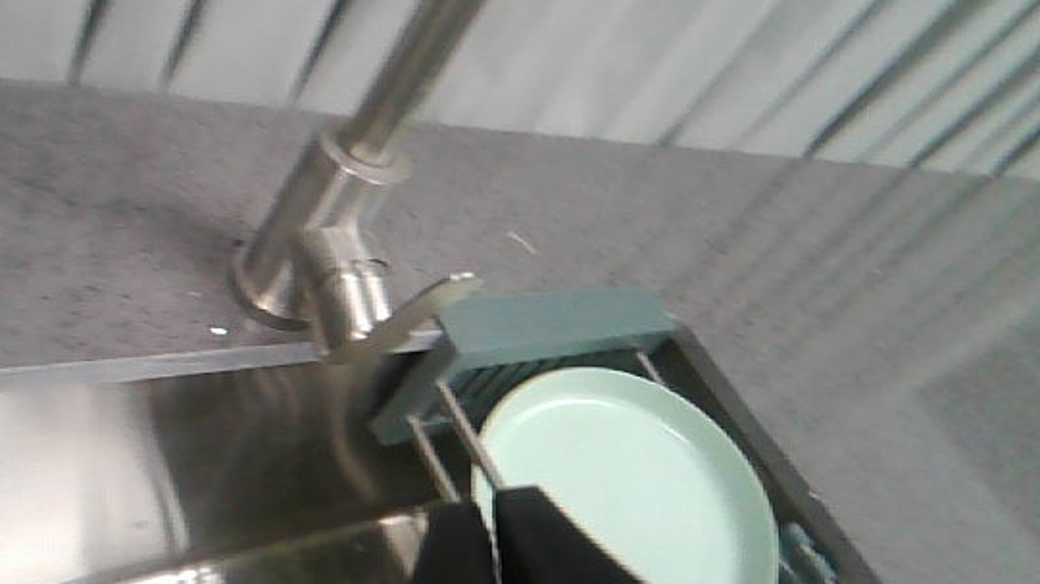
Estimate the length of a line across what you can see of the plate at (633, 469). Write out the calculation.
Physical span ≈ 17.0 cm
Endpoints: (517, 386), (777, 571)
Apparent span = √((777 − 517)² + (571 − 386)²) = 319 px
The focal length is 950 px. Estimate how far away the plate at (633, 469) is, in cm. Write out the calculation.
Depth = focal length × physical span ÷ apparent span = 950 × 17.0 ÷ 319 = 50.6 cm
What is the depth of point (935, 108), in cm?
93.8
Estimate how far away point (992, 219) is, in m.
1.108
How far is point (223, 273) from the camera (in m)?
0.429
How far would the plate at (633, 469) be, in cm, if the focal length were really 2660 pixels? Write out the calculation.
Depth = focal length × physical span ÷ apparent span = 2660 × 17.0 ÷ 319 = 141.8 cm
